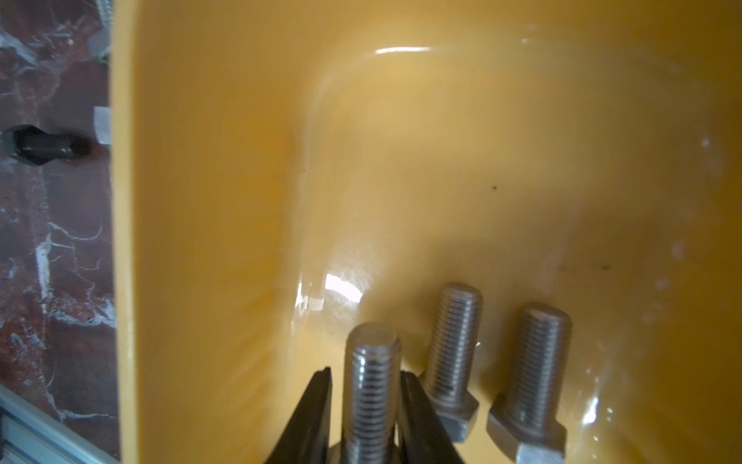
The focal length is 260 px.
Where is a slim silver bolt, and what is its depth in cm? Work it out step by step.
Pixel: (372, 348)
Endpoints: (343, 392), (398, 395)
Apparent size = √((398 - 343)² + (395 - 392)²) = 55 px
True size ≈ 1.5 cm
Depth = focal length × true size / apparent size = 260 × 1.5 / 55 = 7.1 cm
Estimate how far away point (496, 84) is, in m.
0.091
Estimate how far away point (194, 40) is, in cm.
5.9
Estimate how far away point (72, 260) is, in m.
0.160
